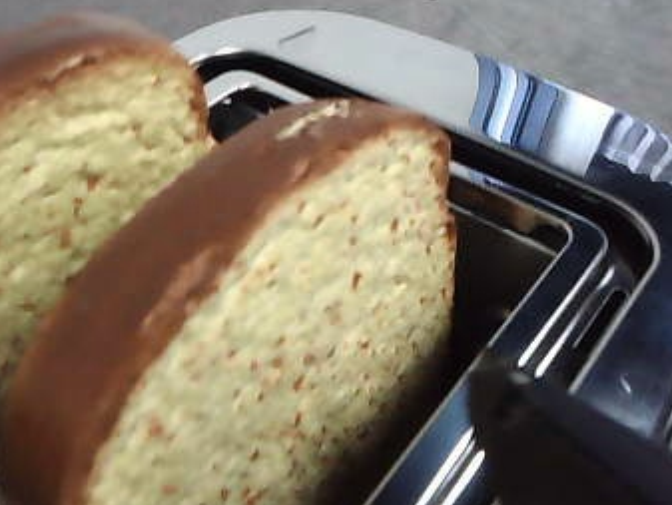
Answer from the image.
<question>Would you say the surface at 343,72 is behind the surface at 176,374, depth-wise, from the camera's view?</question>
<answer>Yes.</answer>
<question>Checking: how far is the surface at 531,434 from my camera right now?</question>
<answer>11.5 cm.</answer>
<question>From the viewpoint of this shot, is the surface at 132,372 under 20 cm away?</question>
<answer>Yes.</answer>
<question>How far apart, point to point, are the surface at 343,72 and the surface at 439,420?</question>
<answer>11.7 cm.</answer>
<question>Depth of the surface at 439,420 from the viewer?</question>
<answer>16.7 cm.</answer>
